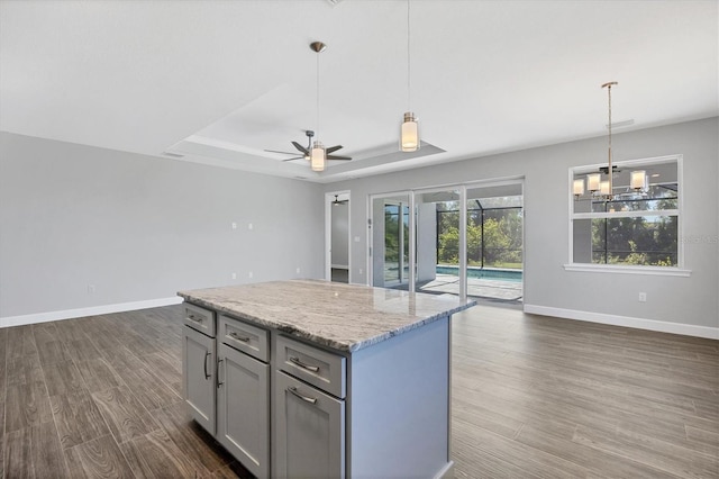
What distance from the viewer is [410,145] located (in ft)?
6.81

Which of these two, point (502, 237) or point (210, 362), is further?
point (502, 237)

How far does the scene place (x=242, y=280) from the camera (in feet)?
22.7

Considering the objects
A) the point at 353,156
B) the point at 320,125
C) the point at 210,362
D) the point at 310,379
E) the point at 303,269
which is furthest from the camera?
the point at 303,269

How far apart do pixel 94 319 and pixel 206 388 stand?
418 cm

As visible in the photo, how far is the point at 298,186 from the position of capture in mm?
7883

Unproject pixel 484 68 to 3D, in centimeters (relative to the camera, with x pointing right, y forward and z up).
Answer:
(107, 284, 147)

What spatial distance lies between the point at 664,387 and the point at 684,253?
7.67 ft

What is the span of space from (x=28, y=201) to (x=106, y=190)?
2.97 feet

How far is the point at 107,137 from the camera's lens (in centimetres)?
464

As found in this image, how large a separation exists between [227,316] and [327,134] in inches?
160

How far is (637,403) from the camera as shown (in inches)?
94.9

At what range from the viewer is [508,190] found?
221 inches

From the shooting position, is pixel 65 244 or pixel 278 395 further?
pixel 65 244

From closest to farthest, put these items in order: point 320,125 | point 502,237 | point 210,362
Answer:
1. point 210,362
2. point 320,125
3. point 502,237

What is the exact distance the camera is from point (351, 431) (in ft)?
3.83

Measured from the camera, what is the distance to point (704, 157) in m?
3.94

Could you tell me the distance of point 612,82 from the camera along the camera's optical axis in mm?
3074

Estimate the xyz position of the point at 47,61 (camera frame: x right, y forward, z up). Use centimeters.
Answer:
(-246, 261, 140)

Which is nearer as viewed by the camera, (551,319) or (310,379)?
(310,379)

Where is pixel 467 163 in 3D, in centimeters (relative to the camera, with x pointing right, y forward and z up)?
(192, 588, 134)

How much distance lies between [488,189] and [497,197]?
0.68 feet

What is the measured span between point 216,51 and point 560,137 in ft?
14.7
